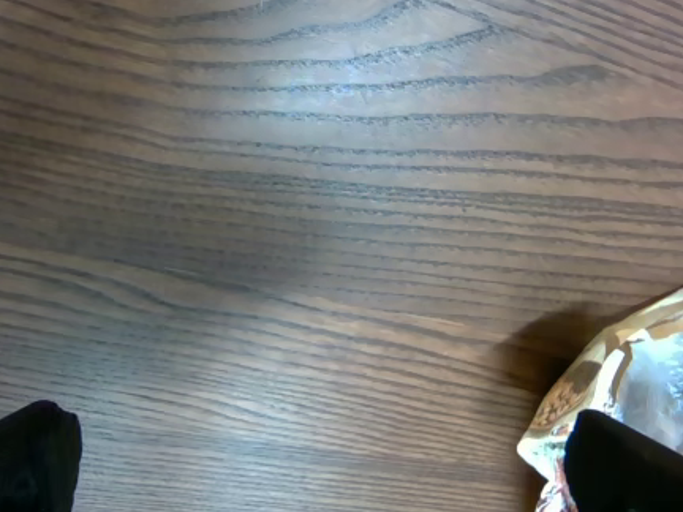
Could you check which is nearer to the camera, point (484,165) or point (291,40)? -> Point (291,40) is in front.
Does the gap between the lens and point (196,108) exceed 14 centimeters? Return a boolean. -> True
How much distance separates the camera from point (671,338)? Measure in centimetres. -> Somewhere near 23.3 centimeters.
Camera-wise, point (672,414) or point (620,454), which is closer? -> That would be point (620,454).
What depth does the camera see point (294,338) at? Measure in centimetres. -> The camera is 21.6 centimeters from point (294,338).
